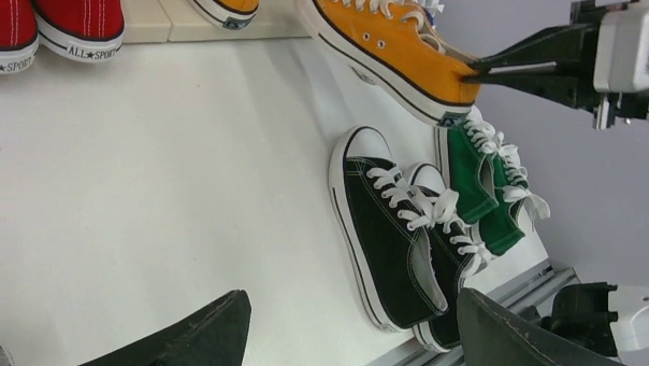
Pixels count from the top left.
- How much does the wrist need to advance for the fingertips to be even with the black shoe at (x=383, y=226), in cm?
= 23.0
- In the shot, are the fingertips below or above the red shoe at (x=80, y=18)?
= below
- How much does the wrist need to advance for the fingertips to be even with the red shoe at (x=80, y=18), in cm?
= 24.3
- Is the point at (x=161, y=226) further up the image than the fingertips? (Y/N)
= Y
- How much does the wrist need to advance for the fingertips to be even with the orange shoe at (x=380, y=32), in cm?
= 33.1
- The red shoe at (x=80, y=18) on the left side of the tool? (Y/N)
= Y
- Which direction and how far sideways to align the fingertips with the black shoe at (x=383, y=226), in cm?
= right 3.3
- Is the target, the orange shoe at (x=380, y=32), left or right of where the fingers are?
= right
